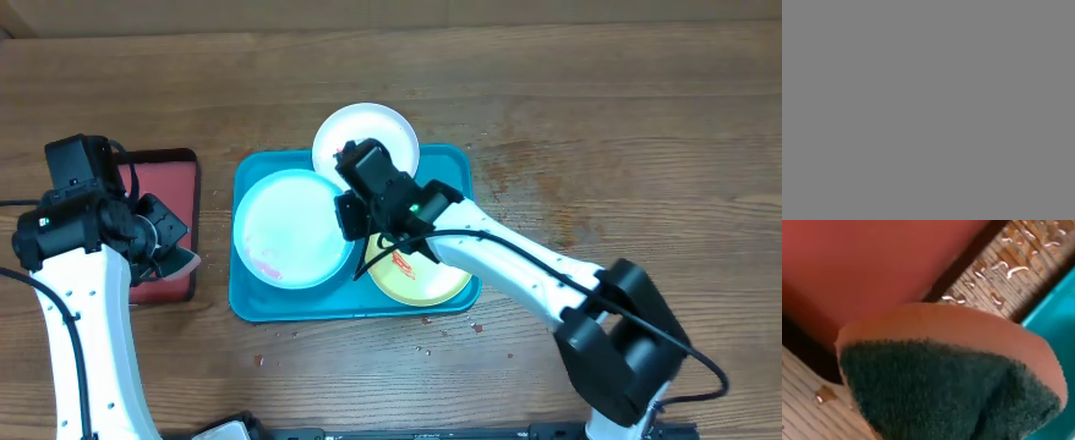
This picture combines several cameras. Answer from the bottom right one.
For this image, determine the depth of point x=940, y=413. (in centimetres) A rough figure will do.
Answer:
7cm
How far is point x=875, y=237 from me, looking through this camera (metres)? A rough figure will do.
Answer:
0.25m
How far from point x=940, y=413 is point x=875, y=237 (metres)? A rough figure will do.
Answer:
0.20m
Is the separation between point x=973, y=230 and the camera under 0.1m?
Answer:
no
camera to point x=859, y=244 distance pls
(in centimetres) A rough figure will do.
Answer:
25cm
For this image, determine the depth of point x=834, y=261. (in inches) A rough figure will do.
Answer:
10in
